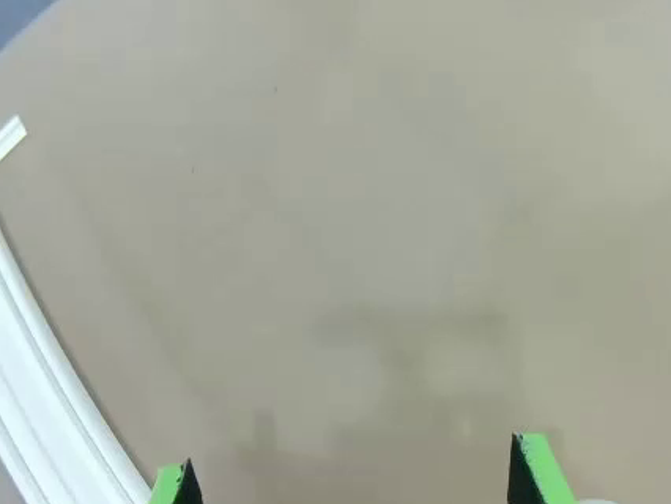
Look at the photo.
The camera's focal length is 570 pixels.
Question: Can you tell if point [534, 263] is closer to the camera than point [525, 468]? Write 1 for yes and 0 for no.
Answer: 0

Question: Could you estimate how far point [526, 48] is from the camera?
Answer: roughly 265 mm

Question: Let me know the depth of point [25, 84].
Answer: roughly 307 mm

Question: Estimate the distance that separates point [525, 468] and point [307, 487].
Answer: roughly 143 mm

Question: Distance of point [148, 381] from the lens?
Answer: roughly 256 mm

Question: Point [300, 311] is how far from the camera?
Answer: roughly 253 mm

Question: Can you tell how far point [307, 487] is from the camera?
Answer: roughly 236 mm

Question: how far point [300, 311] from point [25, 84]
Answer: roughly 225 mm

